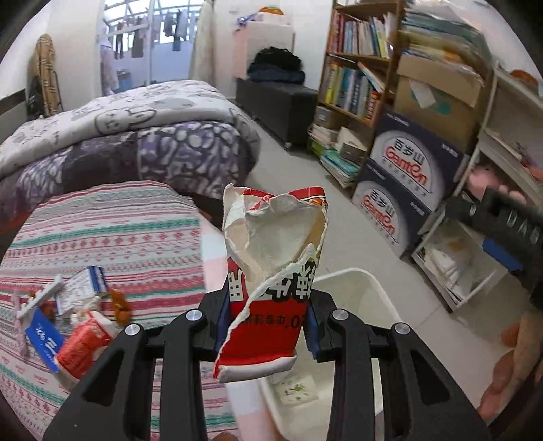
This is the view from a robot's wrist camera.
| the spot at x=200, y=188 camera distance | 0.521 metres |
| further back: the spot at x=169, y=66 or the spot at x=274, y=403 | the spot at x=169, y=66 |
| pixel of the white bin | x=367, y=288 |
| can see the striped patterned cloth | YES |
